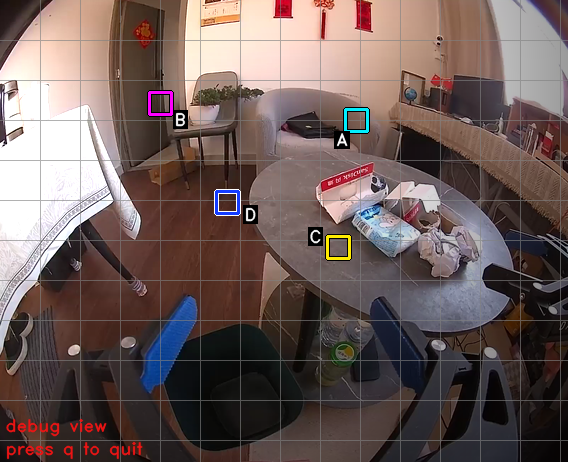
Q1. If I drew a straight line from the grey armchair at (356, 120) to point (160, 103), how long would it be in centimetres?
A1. roughly 241.8 centimeters

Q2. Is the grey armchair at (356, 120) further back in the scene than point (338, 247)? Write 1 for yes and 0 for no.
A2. 1

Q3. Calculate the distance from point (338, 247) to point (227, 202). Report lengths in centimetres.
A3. roughly 117.8 centimeters

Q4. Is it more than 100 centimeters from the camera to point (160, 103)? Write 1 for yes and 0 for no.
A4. 1

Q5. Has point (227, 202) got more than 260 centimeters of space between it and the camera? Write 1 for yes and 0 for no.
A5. 0

